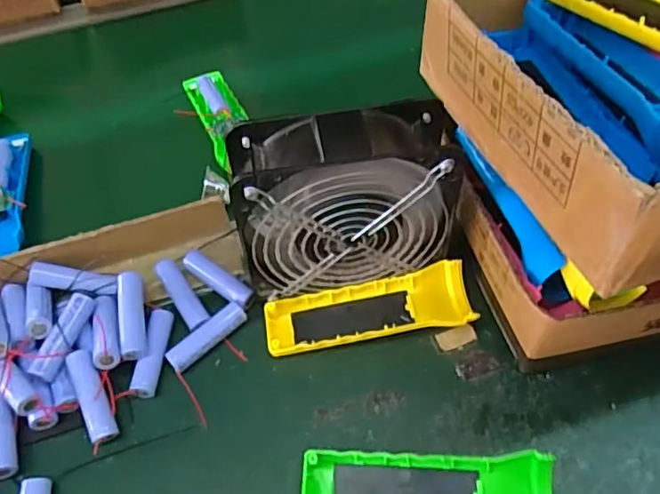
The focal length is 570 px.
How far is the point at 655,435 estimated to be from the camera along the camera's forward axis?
385 millimetres

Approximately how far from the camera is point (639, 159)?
0.941 ft

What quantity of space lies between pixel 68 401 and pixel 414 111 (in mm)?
313

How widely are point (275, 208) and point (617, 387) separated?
0.894ft

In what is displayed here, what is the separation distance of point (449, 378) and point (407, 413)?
0.041m

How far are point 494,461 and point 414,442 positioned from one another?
5.5 centimetres

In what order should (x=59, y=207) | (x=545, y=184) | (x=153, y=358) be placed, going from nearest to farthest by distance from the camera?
1. (x=545, y=184)
2. (x=153, y=358)
3. (x=59, y=207)

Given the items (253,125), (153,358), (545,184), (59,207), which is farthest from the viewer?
(59,207)

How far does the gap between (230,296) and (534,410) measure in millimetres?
240

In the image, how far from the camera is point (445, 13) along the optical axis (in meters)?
0.322

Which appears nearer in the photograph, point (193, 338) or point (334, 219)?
point (334, 219)

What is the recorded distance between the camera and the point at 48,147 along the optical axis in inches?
24.43

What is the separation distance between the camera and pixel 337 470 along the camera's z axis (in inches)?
14.73

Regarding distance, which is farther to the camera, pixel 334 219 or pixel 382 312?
pixel 382 312

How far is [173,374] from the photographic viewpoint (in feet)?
1.390

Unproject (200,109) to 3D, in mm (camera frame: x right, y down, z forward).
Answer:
(-134, -142, 592)

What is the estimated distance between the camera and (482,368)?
0.417 metres

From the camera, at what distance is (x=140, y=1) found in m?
0.754

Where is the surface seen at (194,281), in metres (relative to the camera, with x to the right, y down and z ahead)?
(-0.112, 0.028, 0.472)

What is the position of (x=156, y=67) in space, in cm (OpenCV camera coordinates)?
(-25.7, -26.6, 84.7)

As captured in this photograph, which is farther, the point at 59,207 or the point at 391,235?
the point at 59,207

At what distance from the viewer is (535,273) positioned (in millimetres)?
374

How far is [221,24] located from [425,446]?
69.5cm
